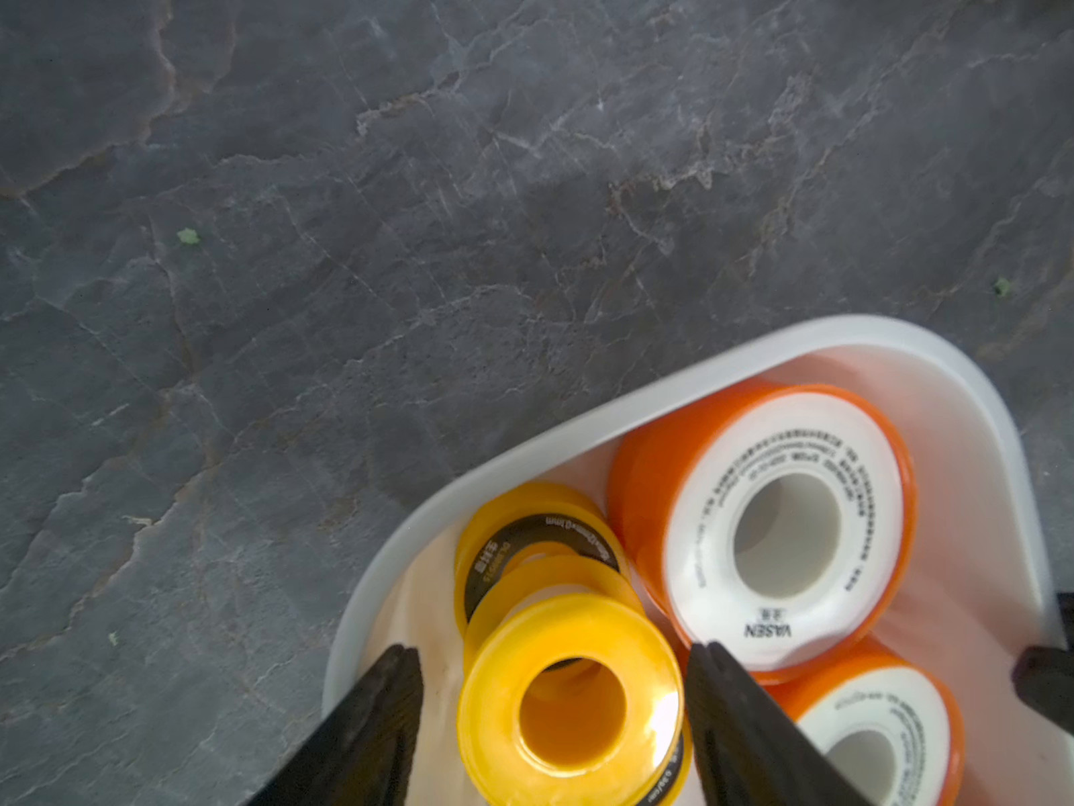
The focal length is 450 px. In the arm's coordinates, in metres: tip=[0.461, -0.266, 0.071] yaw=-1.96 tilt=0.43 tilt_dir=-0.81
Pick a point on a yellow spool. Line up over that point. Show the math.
Yellow spool: pixel (585, 743)
Spot straight below the gripper: (520, 550)
Offset right in the picture ≈ 0.005 m
Offset up in the picture ≈ -0.012 m
Picture right, in the arm's axes = (cos(yaw), sin(yaw)) = (cos(-1.96), sin(-1.96)) = (-0.379, -0.925)
Picture up, in the arm's axes = (-sin(yaw), cos(yaw)) = (0.925, -0.379)
Move = offset right × picture right + offset up × picture up = 0.005 × (-0.379, -0.925) + (-0.012) × (0.925, -0.379) = (-0.013, 0.000) m
Target = tip + move = (0.461, -0.266) + (-0.013, 0.000) = (0.448, -0.266) m
Distance to move = √((-0.013)² + 0.000²) = 0.013 m
Already lined up (within 0.02 m)? 0.013 < 0.02, so yes
